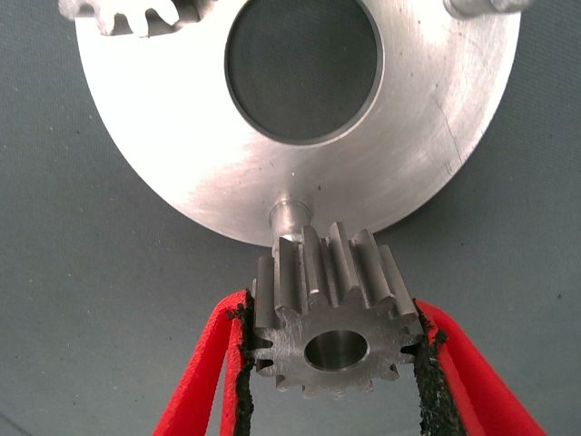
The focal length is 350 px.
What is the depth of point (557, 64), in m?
0.124
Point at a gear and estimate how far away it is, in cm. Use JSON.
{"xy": [336, 322], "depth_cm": 7.8}
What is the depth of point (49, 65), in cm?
11.2
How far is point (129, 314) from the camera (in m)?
0.166
